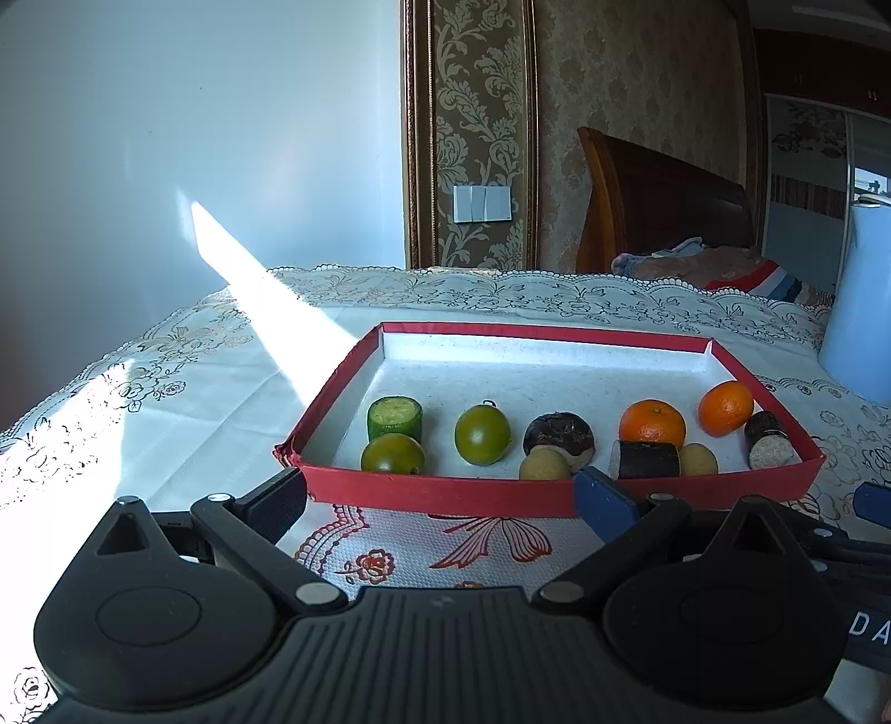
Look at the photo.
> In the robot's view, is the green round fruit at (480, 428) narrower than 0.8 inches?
No.
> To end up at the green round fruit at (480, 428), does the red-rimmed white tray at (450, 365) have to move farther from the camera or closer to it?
Closer.
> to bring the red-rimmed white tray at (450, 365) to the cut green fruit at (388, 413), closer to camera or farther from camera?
Closer.
